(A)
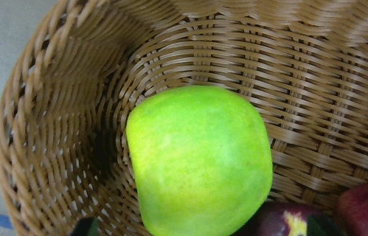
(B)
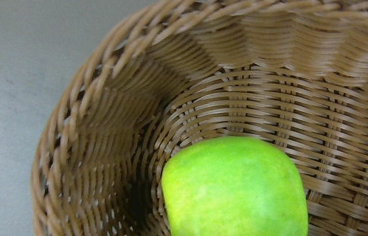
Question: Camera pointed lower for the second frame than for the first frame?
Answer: no

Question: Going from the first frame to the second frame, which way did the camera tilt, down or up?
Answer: up

